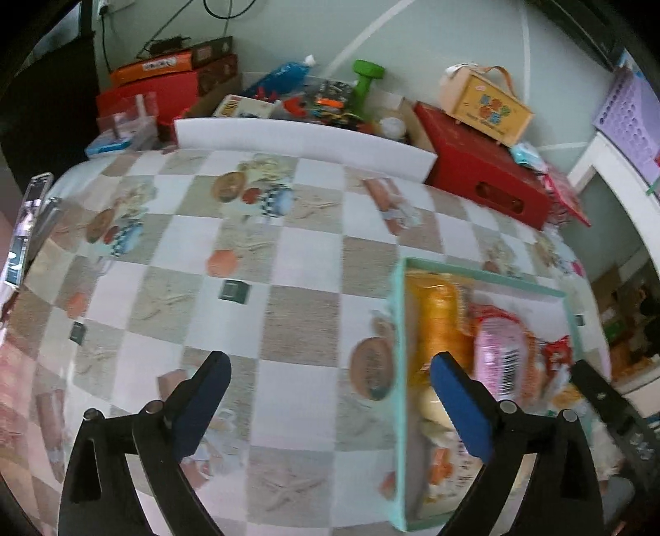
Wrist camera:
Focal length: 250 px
the green dumbbell near (367, 76) depth = 16.3 in.
the yellow packet near (437, 326) depth = 7.1 in.
depth excess of the white foam board near (305, 142) over the tray near (402, 338) = 5.6 in.
depth offset the surface at (209, 200) relative to the surface at (460, 419) = 6.8 in.
the tray near (402, 338) distance from the white foam board near (305, 142) = 11.6 in.
camera depth of the surface at (401, 377) = 6.8 in.
the surface at (166, 337) vs the surface at (353, 193) closest = The surface at (166, 337).
